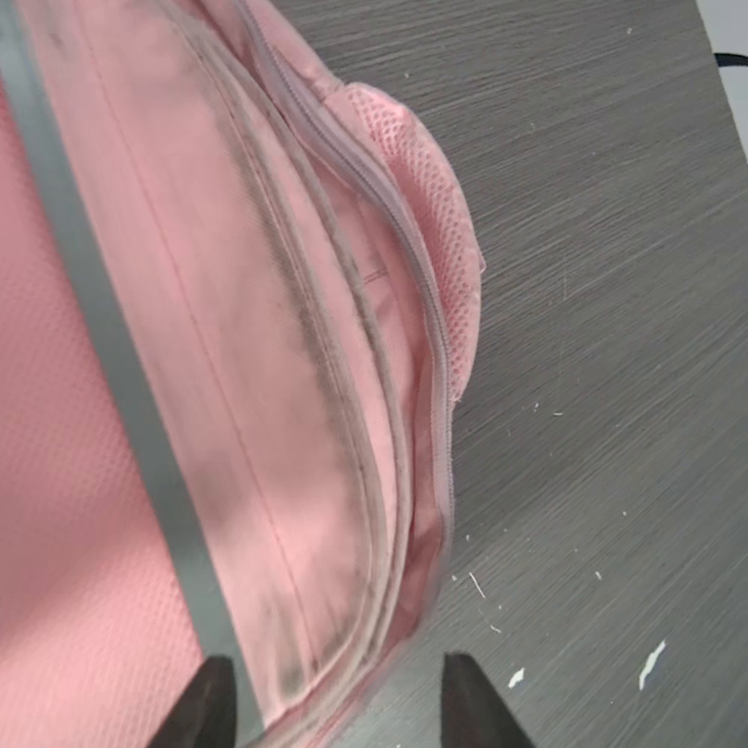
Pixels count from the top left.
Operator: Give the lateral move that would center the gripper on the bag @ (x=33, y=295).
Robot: Centering the tool tip on the bag @ (x=33, y=295) calls for a sideways translation of 7.2 cm left.
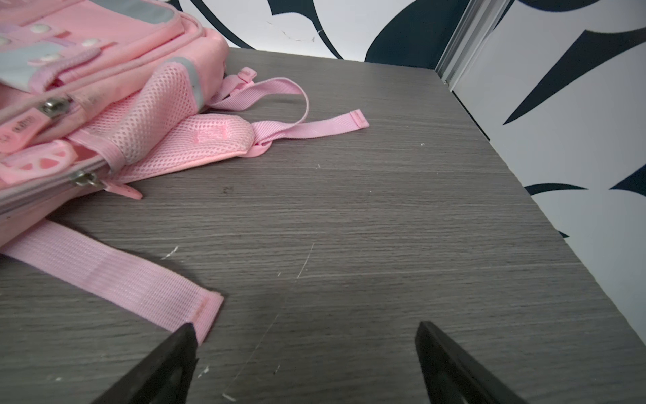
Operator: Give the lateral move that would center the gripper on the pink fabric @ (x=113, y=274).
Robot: Centering the tool tip on the pink fabric @ (x=113, y=274) calls for a sideways translation of 12.0 cm left.
